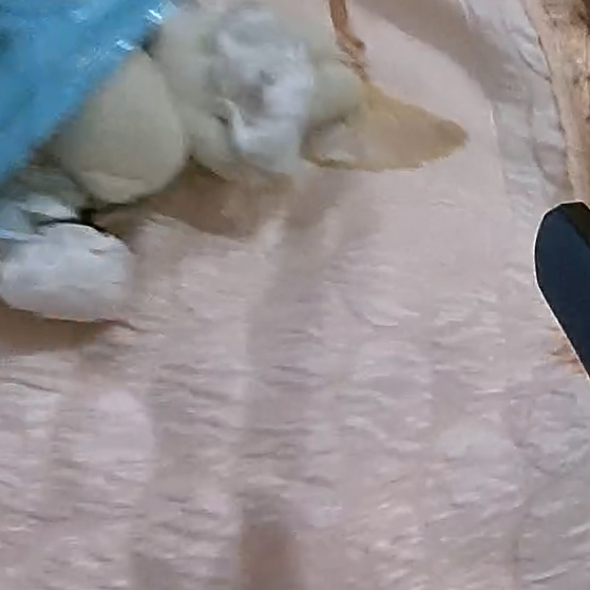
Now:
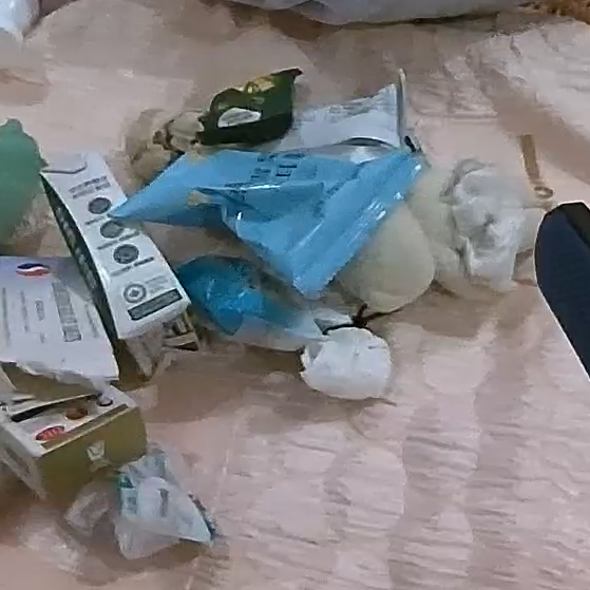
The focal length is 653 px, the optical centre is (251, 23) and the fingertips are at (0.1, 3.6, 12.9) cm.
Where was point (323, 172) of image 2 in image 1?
[32, 13]
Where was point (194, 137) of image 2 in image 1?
out of view
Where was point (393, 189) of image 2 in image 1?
[118, 34]
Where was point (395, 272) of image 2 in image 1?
[124, 146]
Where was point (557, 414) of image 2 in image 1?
[362, 356]
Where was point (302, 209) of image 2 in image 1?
[1, 62]
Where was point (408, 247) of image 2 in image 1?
[145, 112]
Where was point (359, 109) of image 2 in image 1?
out of view
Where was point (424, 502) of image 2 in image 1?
[178, 473]
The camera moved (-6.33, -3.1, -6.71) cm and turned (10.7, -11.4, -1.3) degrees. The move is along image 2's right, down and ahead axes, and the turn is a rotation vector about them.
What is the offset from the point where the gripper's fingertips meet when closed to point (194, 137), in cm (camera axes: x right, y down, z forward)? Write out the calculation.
Match in image 1: out of view, so can't triangulate
Depth ≈ 35.4 cm
Right of the camera = (x - centre x) · depth / focal length = (194 - 251) · 35.4 / 653 = -3.1 cm
Down from the camera = (y - centre y) · depth / focal length = (137 - 23) · 35.4 / 653 = 6.2 cm
From the fingertips = (right, down, depth) - fingertips = (-3.1, 6.2, 35.4) - (0.1, 3.6, 12.9) = (-3.2, 2.6, 22.5) cm
Between the fingers? no
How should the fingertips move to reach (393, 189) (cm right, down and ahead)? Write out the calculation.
Match in image 1: (118, 34)
Lens distortion: small
Corrected for the turn = (118, 34) rotated by (-10.7, 11.4, 1.3) degrees = (247, 155)
Shift in x = 247 - 393 = -146 px
Pixels from centre = 247 - 251 = -4 px
Depth = (focal length · move right - pixels from centre · move ahead) / shift = (653 · (-6.33) - (-4) · (-6.71)) / (-146) = (-4133.49 - 26.84) / (-146) = -4160.33 / (-146) = 28.5 cm
Right of the camera ≈ 6.4 cm
Down from the camera ≈ 7.6 cm
From the fingertips = (right, down, depth) - fingertips = (6.4, 7.6, 28.5) - (0.1, 3.6, 12.9) = (6.3, 4.0, 15.6) cm
Between the fingers? no
